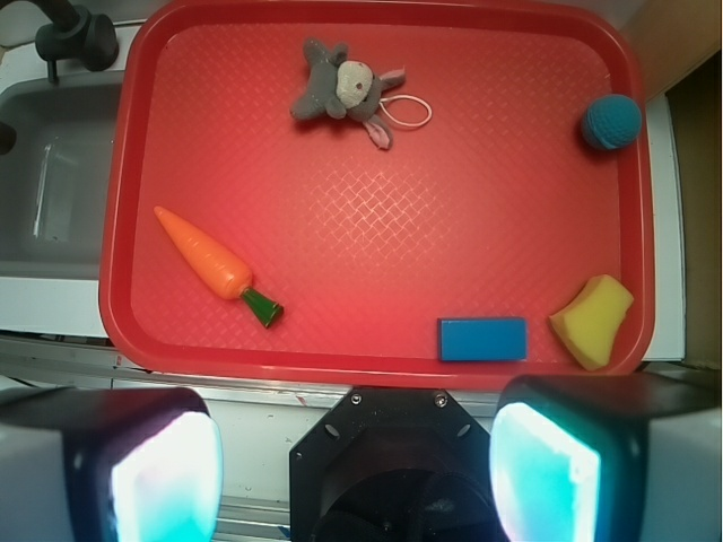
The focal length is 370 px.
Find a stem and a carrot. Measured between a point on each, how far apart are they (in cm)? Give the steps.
Stem: at (263, 306), depth ≈ 26.8 cm
Carrot: at (207, 256), depth ≈ 27.1 cm
Gap across the image ≈ 5.5 cm
Depth gap = 27.1 - 26.8 = 0.3 cm
Total distance = sqrt(gap across the image^2 + depth gap^2) = sqrt(5.5^2 + 0.3^2) = 5.5 cm
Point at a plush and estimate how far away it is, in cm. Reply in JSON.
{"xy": [339, 88], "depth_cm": 26.3}
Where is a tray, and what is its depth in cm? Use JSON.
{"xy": [373, 226], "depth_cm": 28.8}
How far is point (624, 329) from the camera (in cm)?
26.5
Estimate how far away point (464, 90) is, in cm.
29.4
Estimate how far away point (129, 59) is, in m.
0.296
